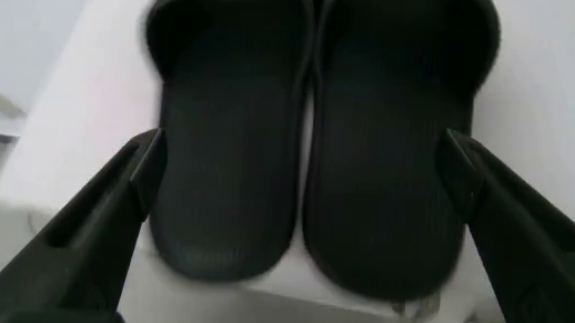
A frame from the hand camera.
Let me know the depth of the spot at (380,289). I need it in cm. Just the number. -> 18.7
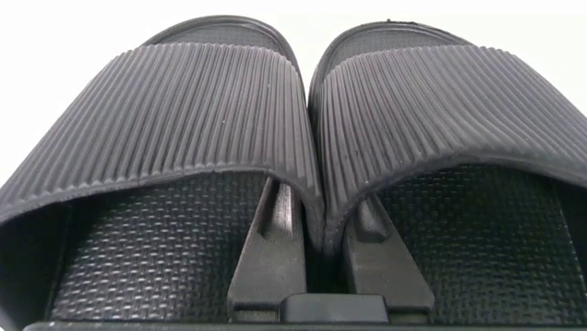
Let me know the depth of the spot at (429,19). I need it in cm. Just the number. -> 21.8
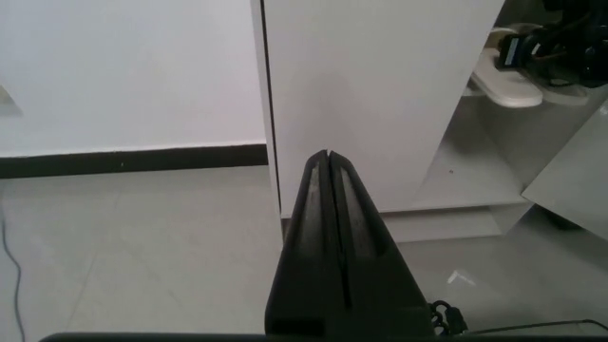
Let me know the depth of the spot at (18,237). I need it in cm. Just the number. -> 72.9
